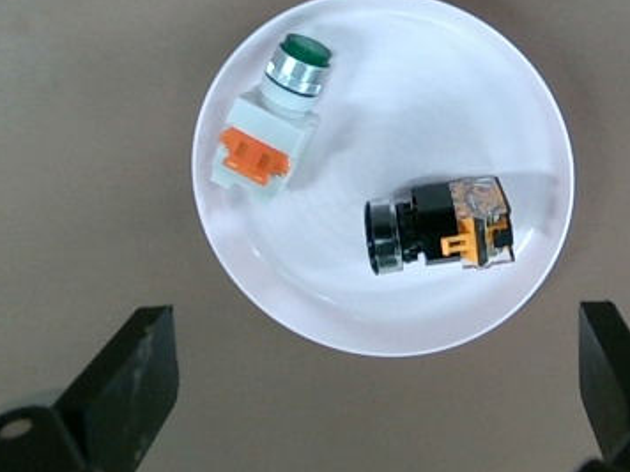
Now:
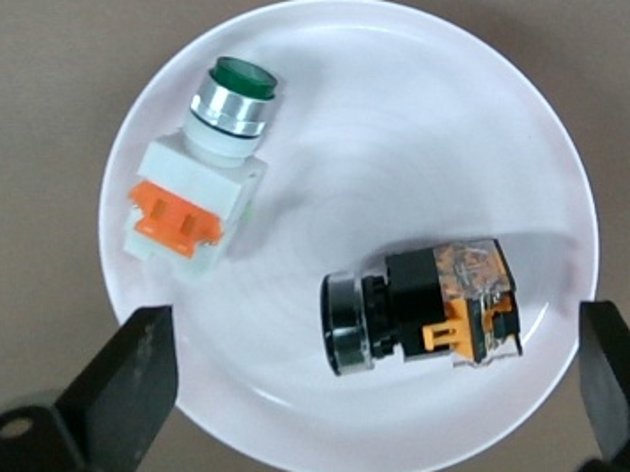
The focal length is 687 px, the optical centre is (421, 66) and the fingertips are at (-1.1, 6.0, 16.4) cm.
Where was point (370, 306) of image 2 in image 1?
[402, 224]
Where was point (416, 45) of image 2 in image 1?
[438, 27]
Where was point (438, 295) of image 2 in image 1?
[452, 216]
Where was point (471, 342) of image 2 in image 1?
[477, 250]
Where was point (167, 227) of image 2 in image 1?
[247, 162]
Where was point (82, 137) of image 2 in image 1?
[174, 89]
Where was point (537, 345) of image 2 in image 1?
[525, 256]
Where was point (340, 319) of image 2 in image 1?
[380, 232]
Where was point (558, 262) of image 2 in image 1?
[543, 194]
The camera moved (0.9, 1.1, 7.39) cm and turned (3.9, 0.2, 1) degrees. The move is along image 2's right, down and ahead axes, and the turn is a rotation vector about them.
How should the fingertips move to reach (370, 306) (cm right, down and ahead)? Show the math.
In image 1: (402, 224)
Lens distortion: small
With the camera's turn undone = (402, 224) rotated by (-3.9, -0.2, -1) degrees = (402, 274)
Shift in x = 402 − 370 = 32 px
Pixels from centre = 402 − 421 = -19 px
Depth = (focal length × move right − pixels from centre × move ahead) ÷ shift = (687 × 0.9 − (-19) × 7.39) ÷ 32 = (618.3 − (-140.41)) ÷ 32 = 758.71 ÷ 32 = 23.7 cm
Right of the camera = (x − centre x) × depth ÷ focal length = (370 − 421) × 23.7 ÷ 687 = -1.8 cm
Down from the camera = (y − centre y) × depth ÷ focal length = (306 − 66) × 23.7 ÷ 687 = 8.3 cm
Offset = (right, down, depth) − fingertips = (-1.8, 8.3, 23.7) − (-1.1, 6.0, 16.4) = (-0.7, 2.3, 7.3) cm
Between the fingers? no
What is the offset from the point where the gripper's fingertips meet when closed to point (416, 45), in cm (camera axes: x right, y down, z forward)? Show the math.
In image 1: (438, 27)
Lens distortion: small
With the camera's turn undone = (438, 27) rotated by (-3.9, -0.2, -1) degrees = (435, 74)
Shift in y = 74 − 45 = 29 px
Pixels from centre = 74 − 66 = 8 px
Depth = (focal length × move down − pixels from centre × move ahead) ÷ shift = (687 × 1.1 − 8 × 7.39) ÷ 29 = (755.7 − 59.12) ÷ 29 = 696.58 ÷ 29 = 24.0 cm
Right of the camera = (x − centre x) × depth ÷ focal length = (416 − 421) × 24.0 ÷ 687 = -0.2 cm
Down from the camera = (y − centre y) × depth ÷ focal length = (45 − 66) × 24.0 ÷ 687 = -0.7 cm
Offset = (right, down, depth) − fingertips = (-0.2, -0.7, 24.0) − (-1.1, 6.0, 16.4) = (0.9, -6.7, 7.6) cm
Between the fingers? no
